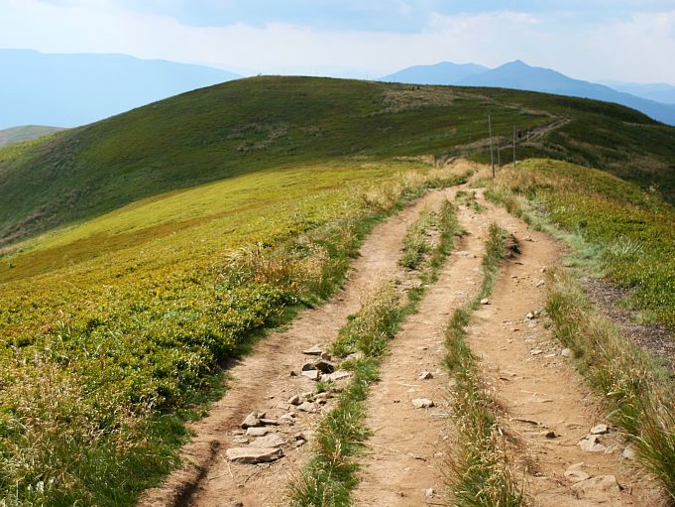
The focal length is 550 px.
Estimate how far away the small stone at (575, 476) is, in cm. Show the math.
Endpoints: (563, 476), (591, 476)
Actual span ≈ 38.0 cm
Apparent span = 591 - 563 = 28 px
Depth = focal length × actual span / apparent span = 550 × 38.0 / 28 = 746.4 cm
